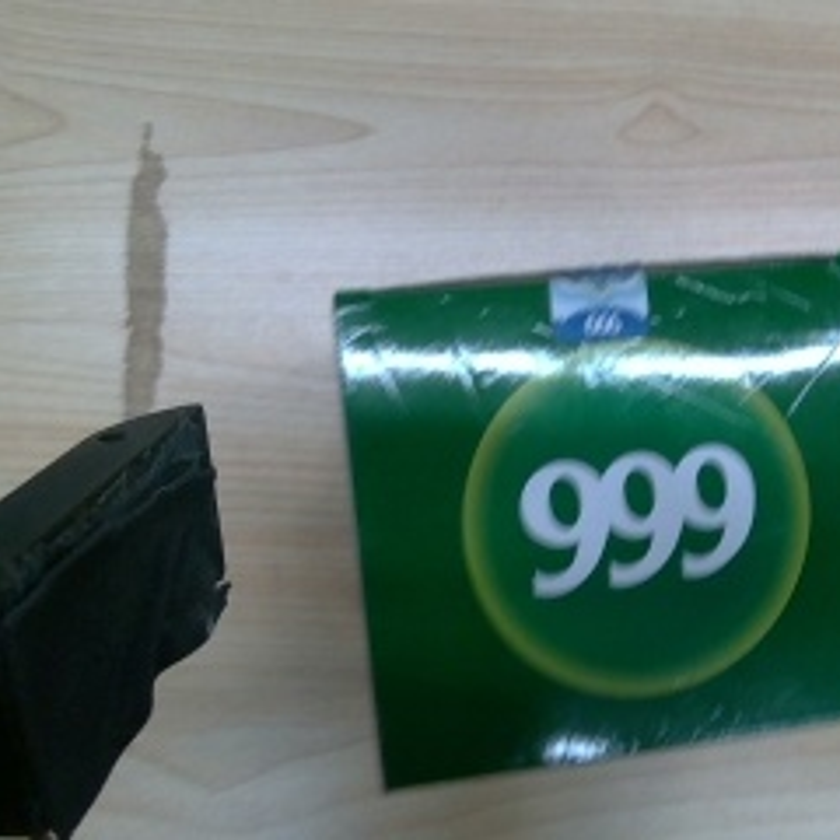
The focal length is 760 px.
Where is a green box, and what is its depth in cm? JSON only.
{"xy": [614, 421], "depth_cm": 11.6}
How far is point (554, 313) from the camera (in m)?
0.115
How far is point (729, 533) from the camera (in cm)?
11.7
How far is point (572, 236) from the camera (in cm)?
19.3
